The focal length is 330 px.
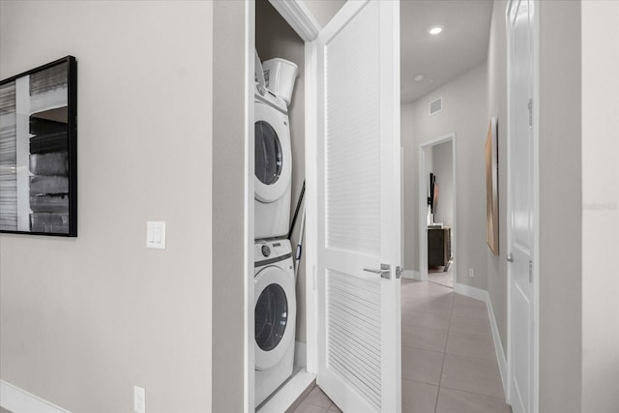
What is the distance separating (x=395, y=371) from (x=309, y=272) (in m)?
0.87

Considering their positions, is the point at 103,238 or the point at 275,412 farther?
the point at 275,412

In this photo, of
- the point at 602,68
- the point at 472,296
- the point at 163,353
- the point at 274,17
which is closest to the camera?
the point at 602,68

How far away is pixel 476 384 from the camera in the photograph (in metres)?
2.20

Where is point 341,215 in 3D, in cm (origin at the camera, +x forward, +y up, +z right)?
(195, -5, 19)

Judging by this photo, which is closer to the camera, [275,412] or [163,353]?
[163,353]

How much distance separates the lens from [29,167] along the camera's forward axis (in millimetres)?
1811

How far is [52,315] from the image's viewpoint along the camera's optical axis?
1734 mm

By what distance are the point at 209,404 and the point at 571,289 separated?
4.20 ft

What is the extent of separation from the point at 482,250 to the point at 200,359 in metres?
4.10

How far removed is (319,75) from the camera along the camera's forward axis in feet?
7.08

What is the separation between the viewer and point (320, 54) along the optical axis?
2.16 m

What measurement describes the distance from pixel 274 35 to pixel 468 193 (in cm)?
343

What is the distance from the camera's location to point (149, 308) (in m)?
1.40

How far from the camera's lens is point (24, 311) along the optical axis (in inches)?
73.0

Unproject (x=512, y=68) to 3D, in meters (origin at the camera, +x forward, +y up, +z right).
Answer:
(1.92, 0.81, 1.19)

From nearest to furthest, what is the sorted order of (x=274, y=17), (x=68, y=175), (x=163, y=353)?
(x=163, y=353)
(x=68, y=175)
(x=274, y=17)

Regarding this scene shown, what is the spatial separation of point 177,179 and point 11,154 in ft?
4.41

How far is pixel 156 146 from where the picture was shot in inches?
54.1

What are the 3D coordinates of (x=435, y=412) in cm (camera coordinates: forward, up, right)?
(191, -120, 74)

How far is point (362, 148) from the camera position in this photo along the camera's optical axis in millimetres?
1773

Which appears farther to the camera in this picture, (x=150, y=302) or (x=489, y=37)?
(x=489, y=37)

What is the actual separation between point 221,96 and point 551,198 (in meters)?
1.24
